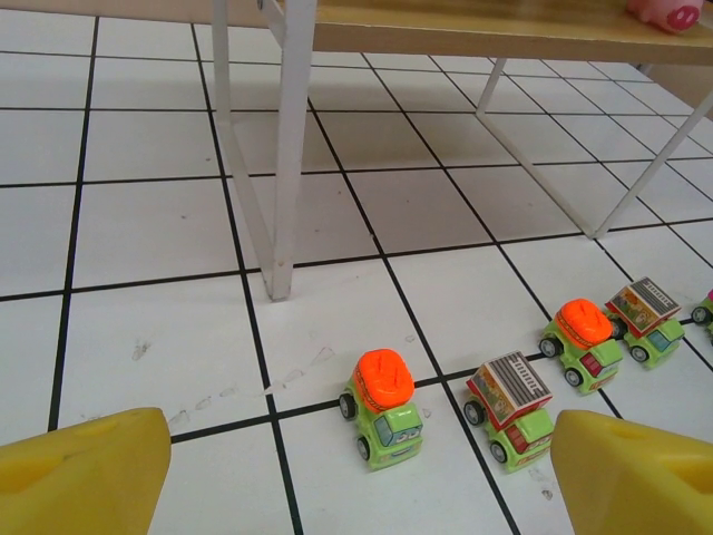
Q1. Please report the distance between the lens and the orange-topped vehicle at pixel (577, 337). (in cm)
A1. 26.4

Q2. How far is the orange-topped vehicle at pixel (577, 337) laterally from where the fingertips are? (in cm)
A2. 13.2 right

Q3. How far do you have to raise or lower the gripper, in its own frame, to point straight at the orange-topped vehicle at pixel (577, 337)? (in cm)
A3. 8.1 down

